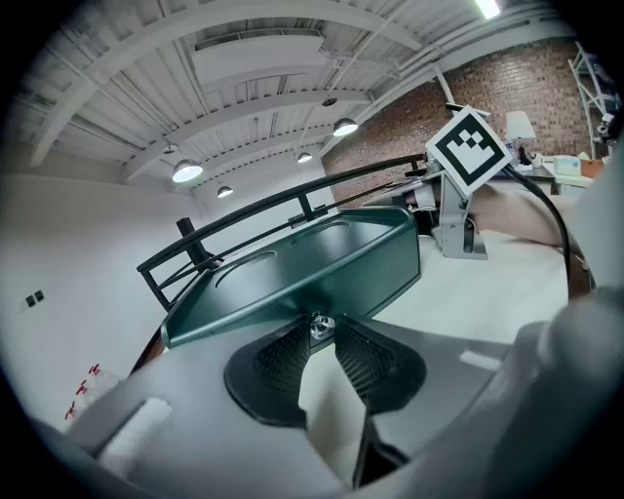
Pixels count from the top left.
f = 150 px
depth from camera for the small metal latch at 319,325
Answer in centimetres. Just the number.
10.4
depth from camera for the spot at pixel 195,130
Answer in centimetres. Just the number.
162.7
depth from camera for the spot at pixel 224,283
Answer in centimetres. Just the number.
14.0
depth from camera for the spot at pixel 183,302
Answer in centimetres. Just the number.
10.9
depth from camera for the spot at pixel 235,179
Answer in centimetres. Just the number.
425.1
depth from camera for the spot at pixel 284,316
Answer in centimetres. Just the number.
9.8
